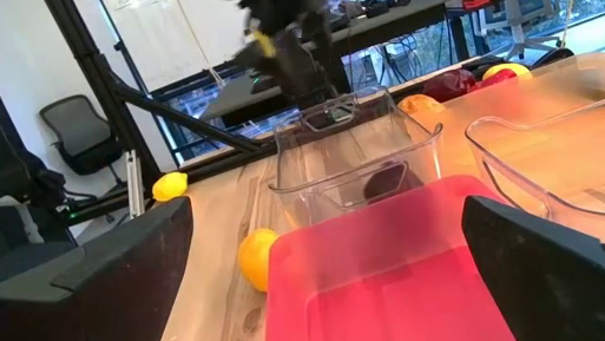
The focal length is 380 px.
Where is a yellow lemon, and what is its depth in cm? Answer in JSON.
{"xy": [254, 248], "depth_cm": 37.9}
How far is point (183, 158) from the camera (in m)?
3.612
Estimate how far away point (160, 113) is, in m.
0.745
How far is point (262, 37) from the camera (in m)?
0.461
